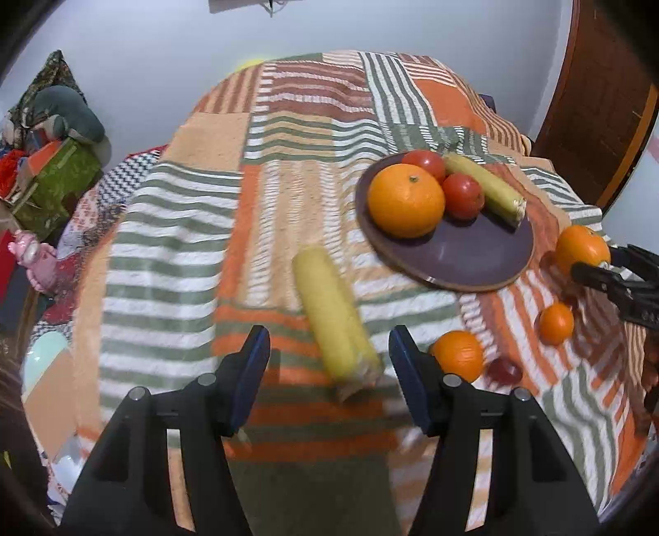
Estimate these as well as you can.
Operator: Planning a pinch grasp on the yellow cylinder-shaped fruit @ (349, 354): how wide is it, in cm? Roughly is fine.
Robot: roughly 3 centimetres
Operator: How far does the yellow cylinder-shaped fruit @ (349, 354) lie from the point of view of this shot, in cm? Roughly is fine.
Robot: roughly 14 centimetres
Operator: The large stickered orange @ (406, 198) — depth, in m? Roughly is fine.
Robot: roughly 0.18 metres
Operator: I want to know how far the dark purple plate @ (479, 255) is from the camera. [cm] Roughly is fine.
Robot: roughly 20 centimetres
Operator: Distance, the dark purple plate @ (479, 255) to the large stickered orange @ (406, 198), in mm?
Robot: roughly 90 millimetres
